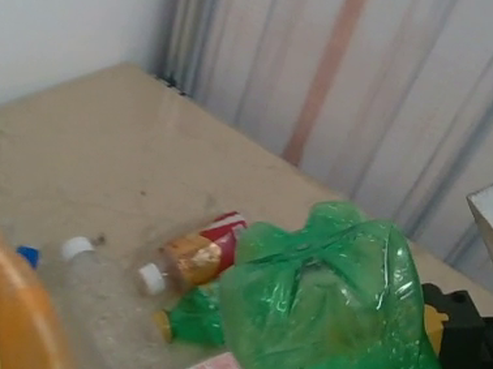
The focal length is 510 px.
Q: If this photo were rotated 90 degrees clockwise, would the green bottle at <337, 338> be below or above the yellow cap at <163, 326>?
A: below
Q: Suppose a hand presses on the camera-view left side of the yellow cap at <163, 326> and shoves it sideways; will the yellow cap at <163, 326> go toward the gripper or away from the gripper?
A: toward the gripper
